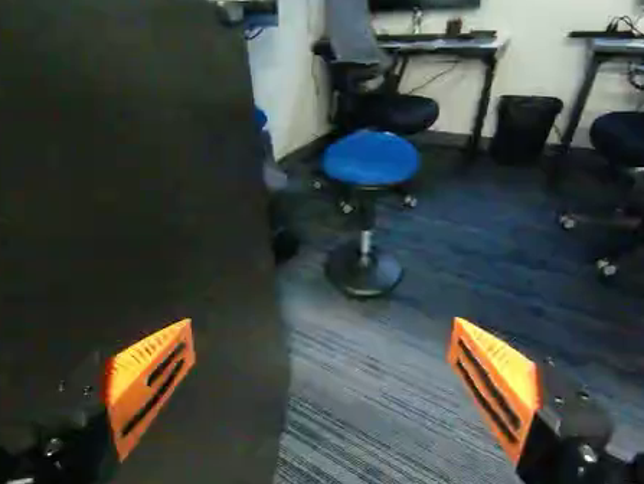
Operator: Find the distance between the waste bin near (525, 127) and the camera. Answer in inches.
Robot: 92.7 inches
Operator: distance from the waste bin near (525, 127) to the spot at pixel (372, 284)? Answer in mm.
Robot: 1812 millimetres
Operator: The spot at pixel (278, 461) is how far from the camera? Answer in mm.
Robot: 874 millimetres
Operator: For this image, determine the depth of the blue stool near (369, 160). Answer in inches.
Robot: 44.4 inches
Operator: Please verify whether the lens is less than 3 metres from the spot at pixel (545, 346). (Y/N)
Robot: Y
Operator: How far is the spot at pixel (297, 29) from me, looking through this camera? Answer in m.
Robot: 2.331 metres
